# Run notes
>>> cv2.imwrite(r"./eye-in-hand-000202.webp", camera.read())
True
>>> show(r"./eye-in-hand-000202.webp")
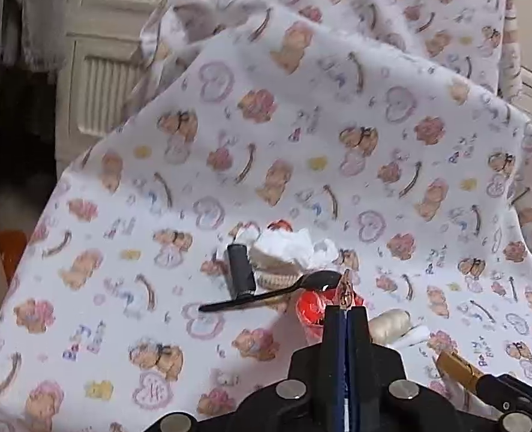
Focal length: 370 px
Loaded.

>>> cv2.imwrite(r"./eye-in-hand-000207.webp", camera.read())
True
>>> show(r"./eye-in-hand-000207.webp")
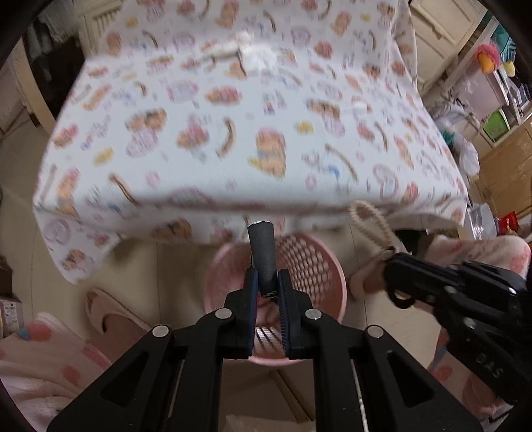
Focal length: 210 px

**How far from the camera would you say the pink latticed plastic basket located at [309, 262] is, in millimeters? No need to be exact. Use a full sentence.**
The pink latticed plastic basket located at [309, 262] is at a depth of 409 mm.

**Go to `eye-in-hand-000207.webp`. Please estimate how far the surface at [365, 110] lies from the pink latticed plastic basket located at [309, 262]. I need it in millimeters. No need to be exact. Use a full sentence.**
The distance from the surface at [365, 110] to the pink latticed plastic basket located at [309, 262] is 304 mm.

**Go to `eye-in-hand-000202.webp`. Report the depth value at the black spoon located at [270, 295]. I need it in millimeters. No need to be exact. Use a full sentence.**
The distance between the lens and the black spoon located at [270, 295] is 296 mm.

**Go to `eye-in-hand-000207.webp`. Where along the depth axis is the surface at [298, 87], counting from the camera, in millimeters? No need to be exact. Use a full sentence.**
As far as I can tell, the surface at [298, 87] is 186 mm from the camera.

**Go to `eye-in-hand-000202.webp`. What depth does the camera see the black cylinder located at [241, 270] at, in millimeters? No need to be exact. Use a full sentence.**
The depth of the black cylinder located at [241, 270] is 292 mm.

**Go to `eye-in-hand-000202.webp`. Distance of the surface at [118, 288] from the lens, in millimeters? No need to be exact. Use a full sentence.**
The distance between the camera and the surface at [118, 288] comes out to 268 mm.

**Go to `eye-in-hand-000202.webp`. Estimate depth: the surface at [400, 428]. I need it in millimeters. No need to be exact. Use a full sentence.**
Along the camera's viewing axis, the surface at [400, 428] is 66 mm out.

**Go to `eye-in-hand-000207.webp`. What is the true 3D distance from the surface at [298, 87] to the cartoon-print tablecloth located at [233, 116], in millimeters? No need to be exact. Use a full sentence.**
Taking depth into account, the surface at [298, 87] and the cartoon-print tablecloth located at [233, 116] are 93 mm apart.

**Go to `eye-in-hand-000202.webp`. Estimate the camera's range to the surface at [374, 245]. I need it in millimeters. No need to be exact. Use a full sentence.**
Relative to the camera, the surface at [374, 245] sits at a depth of 379 mm.

